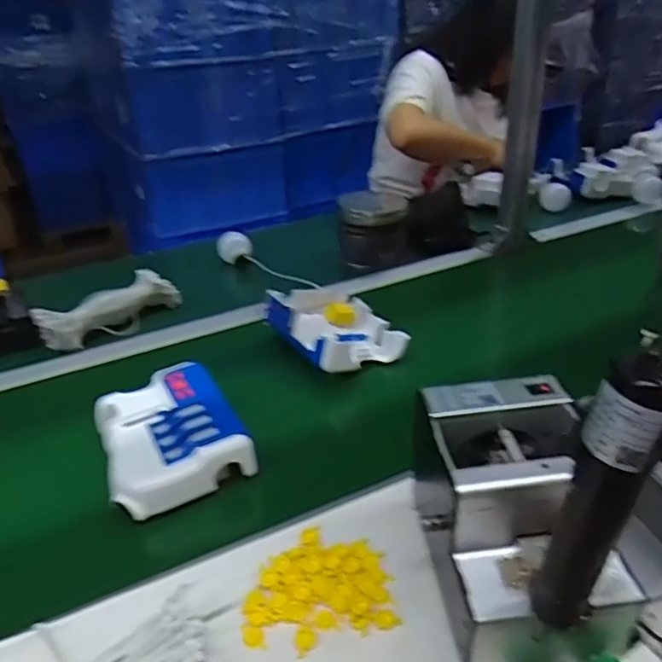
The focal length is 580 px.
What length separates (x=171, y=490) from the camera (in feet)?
1.888

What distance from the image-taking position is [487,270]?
1115mm

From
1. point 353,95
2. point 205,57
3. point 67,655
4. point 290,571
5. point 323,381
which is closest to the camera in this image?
point 67,655

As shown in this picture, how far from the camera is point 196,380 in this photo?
68.8cm

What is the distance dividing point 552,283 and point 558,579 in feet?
2.692

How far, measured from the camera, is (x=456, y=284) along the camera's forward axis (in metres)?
1.116

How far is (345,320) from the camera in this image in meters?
0.861

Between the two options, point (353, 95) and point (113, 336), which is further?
point (353, 95)

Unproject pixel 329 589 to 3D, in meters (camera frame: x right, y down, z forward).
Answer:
(-0.001, 0.222, 0.499)

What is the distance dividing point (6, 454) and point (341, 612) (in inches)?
23.26

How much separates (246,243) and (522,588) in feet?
2.656

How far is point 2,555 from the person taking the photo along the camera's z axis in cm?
81.6

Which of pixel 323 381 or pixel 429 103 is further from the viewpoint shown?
pixel 429 103

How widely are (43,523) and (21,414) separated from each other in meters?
0.162

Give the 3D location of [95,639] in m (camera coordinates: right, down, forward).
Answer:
(-0.185, 0.243, 0.457)

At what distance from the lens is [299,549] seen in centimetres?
53.7

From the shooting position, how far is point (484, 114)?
1.355m

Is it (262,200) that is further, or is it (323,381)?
(262,200)

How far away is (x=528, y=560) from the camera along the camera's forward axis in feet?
1.360

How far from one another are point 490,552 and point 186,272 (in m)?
0.802

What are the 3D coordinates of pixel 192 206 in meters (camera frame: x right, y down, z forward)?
(-0.489, -0.441, 2.043)

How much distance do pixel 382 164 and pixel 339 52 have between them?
647 millimetres

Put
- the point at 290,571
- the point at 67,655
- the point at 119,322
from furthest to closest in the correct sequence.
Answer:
the point at 119,322 > the point at 290,571 > the point at 67,655
